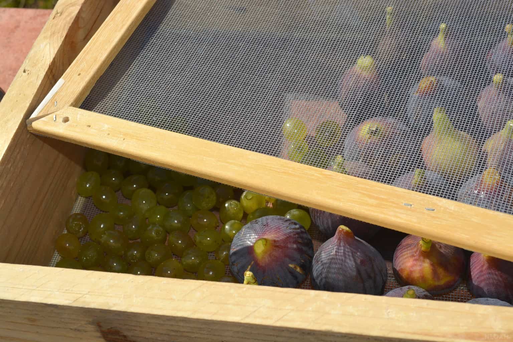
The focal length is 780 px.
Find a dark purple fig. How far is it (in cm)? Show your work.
Location: (272, 252)
Endpoints: (230, 249), (312, 254)
Size in pixels = sqrt((312 - 230)^2 + (254 - 249)^2) = 82 px
Actual size ≈ 5.0 cm
Distance from the camera = focal length * actual size / size in pixels = 780 * 5.0 / 82 = 47.6 cm
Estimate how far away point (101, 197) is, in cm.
54.2
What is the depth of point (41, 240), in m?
0.530
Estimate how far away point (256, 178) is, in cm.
43.1
